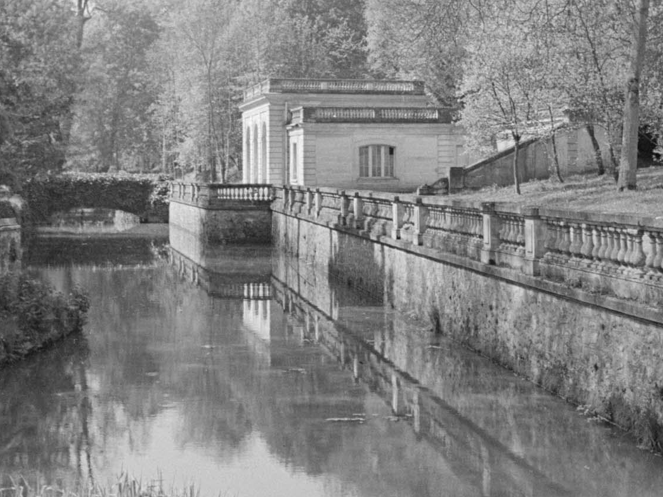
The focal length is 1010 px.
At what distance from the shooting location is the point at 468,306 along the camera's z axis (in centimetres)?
1522

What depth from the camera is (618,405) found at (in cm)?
1041

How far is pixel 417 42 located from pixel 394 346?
19.8ft

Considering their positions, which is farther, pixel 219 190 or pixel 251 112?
pixel 251 112

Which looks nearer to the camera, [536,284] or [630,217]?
[630,217]

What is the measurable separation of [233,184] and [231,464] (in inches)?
1084

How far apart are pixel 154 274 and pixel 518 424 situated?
18.8 m

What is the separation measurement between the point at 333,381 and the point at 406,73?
36414 mm

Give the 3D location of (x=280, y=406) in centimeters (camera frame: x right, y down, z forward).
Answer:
(-60, 188, 1222)

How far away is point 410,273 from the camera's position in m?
18.7

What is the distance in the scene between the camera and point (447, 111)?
40.1m

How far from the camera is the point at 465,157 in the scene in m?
42.1

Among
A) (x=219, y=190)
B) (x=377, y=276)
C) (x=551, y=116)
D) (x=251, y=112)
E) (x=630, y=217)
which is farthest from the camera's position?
(x=251, y=112)

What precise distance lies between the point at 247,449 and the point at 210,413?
1.58m

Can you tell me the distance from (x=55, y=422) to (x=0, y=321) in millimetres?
4668

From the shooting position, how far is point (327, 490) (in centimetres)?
897

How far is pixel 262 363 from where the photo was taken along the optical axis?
49.4 feet

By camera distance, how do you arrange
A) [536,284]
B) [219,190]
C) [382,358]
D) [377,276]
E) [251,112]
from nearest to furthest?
[536,284] < [382,358] < [377,276] < [219,190] < [251,112]

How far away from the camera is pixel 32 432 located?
1112cm

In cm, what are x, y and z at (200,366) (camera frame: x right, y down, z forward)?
(-188, 170, 1477)

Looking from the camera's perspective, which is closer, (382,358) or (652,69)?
(382,358)

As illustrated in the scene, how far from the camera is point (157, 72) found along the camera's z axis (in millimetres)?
56869

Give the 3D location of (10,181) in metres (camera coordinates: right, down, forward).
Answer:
(-5.86, -1.23, 18.68)
